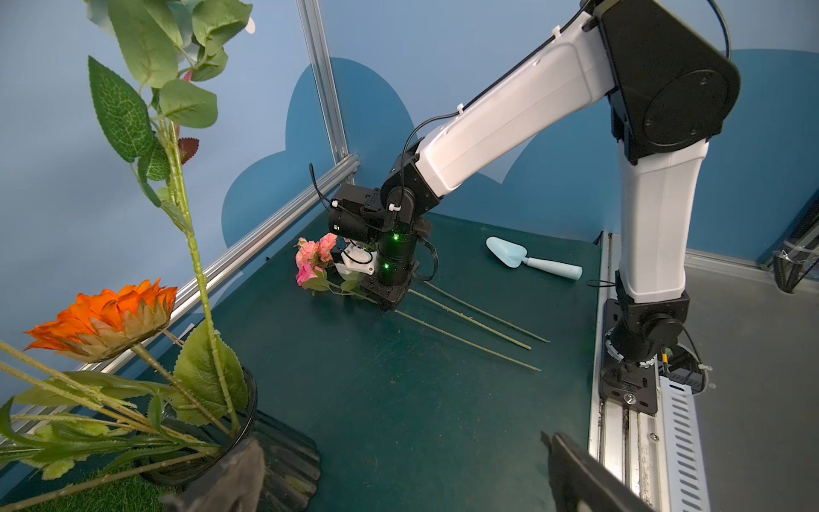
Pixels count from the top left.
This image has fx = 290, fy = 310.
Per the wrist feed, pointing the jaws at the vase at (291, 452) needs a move down.
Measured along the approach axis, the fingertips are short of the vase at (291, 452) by 5.9 inches.
